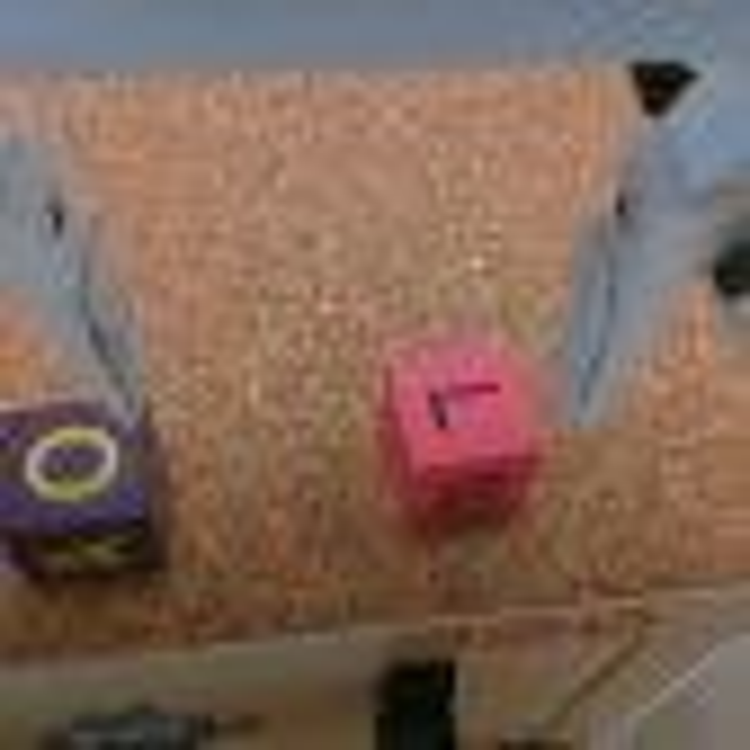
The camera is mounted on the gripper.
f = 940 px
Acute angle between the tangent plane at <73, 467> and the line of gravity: 89 degrees
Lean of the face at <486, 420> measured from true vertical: 87 degrees
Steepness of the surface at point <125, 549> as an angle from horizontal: 88 degrees
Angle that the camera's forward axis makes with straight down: 32 degrees
